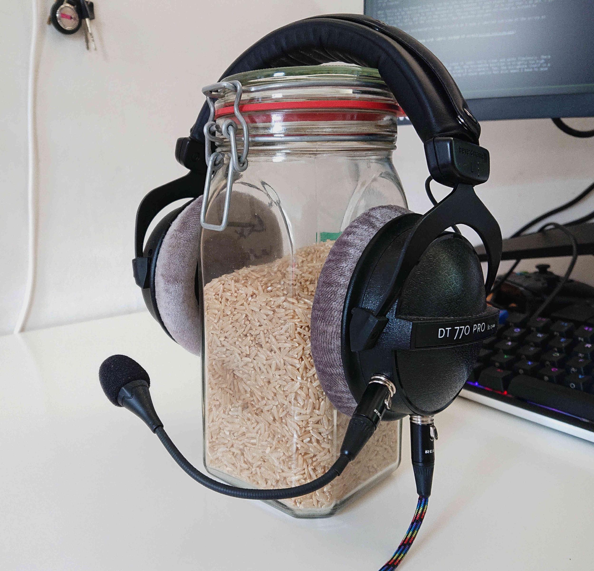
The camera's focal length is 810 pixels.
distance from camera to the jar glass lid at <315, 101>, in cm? About 41.1 cm.
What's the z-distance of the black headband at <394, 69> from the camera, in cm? About 38.7 cm.
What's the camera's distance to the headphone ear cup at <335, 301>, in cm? About 38.8 cm.
